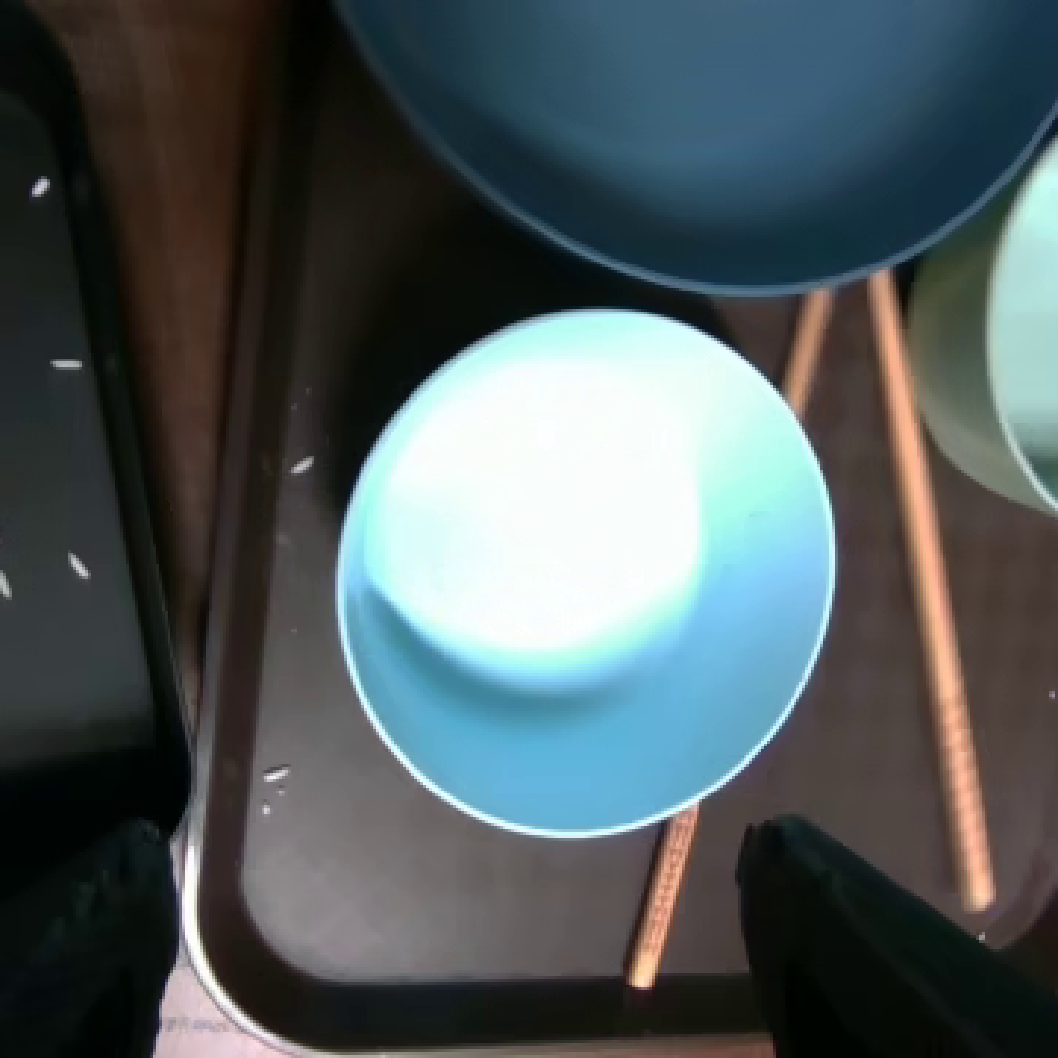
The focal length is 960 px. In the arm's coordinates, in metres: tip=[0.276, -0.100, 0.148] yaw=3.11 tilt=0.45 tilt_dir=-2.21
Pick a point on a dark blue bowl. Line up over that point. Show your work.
Dark blue bowl: pixel (742, 145)
Spot straight below the gripper: (285, 605)
Error right in the image ≈ 0.120 m
Error up in the image ≈ 0.122 m
Image right, in the arm's axes = (cos(yaw), sin(yaw)) = (cos(3.11), sin(3.11)) = (-1.000, 0.032)
Image up, in the arm's axes = (-sin(yaw), cos(yaw)) = (-0.032, -1.000)
Move = error right · image right + error up · image up = 0.120 · (-1.000, 0.032) + 0.122 · (-0.032, -1.000) = (-0.124, -0.118) m
Target = tip + move = (0.276, -0.100) + (-0.124, -0.118) = (0.152, -0.218) m
Length of the move = √((-0.124)² + (-0.118)²) = 0.171 m
Lined up already (within 0.02 m)? 0.171 ≥ 0.02, so no
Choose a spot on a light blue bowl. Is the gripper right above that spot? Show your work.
Light blue bowl: pixel (583, 586)
Spot straight below the gripper: (285, 605)
Error right in the image ≈ 0.080 m
Error up in the image ≈ 0.004 m
Image right, in the arm's axes = (cos(yaw), sin(yaw)) = (cos(3.11), sin(3.11)) = (-1.000, 0.032)
Image up, in the arm's axes = (-sin(yaw), cos(yaw)) = (-0.032, -1.000)
Move = error right · image right + error up · image up = 0.080 · (-1.000, 0.032) + 0.004 · (-0.032, -1.000) = (-0.080, -0.001) m
Target = tip + move = (0.276, -0.100) + (-0.080, -0.001) = (0.196, -0.101) m
Length of the move = √((-0.080)² + (-0.001)²) = 0.080 m
Lined up (within 0.02 m)? 0.080 ≥ 0.02, so no
